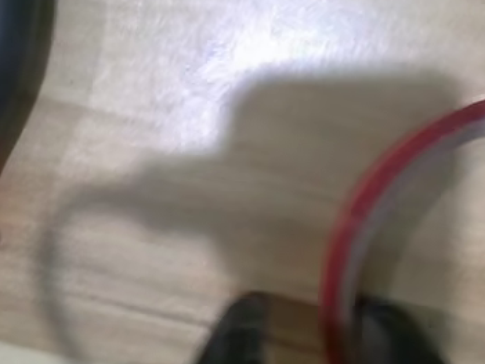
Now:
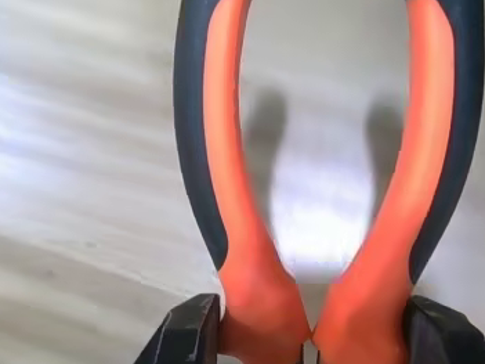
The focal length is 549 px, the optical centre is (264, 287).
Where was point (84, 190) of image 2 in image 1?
out of view
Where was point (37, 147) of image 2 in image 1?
out of view
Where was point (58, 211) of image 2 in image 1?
out of view
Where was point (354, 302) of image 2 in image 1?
moved
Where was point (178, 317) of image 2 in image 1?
on the gripper
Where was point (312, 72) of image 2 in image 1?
out of view
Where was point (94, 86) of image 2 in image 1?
out of view
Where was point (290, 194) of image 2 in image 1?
out of view
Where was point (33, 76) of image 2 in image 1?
out of view
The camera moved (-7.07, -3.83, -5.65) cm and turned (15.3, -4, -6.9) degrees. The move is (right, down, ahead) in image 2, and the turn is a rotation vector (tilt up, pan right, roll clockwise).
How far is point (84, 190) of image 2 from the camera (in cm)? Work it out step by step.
Match in image 1: out of view, so can't triangulate
Estimated depth ≈ 19.7 cm
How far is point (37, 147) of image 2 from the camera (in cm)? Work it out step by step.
Match in image 1: out of view, so can't triangulate
Estimated depth ≈ 20.1 cm
